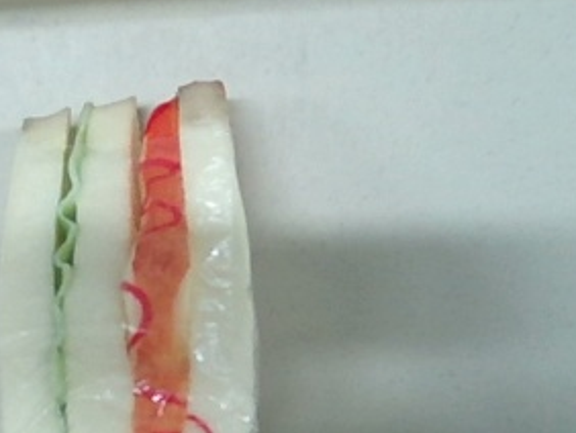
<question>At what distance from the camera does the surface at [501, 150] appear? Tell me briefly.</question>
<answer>Around 21.2 centimeters.</answer>
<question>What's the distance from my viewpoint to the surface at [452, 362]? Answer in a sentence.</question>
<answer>I'd say 21.7 centimeters.</answer>
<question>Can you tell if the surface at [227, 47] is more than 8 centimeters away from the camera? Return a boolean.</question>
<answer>True</answer>
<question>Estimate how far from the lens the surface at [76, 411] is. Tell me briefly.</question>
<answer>Somewhere near 13.3 centimeters.</answer>
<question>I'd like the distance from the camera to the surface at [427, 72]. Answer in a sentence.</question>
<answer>The camera is 20.8 centimeters from the surface at [427, 72].</answer>
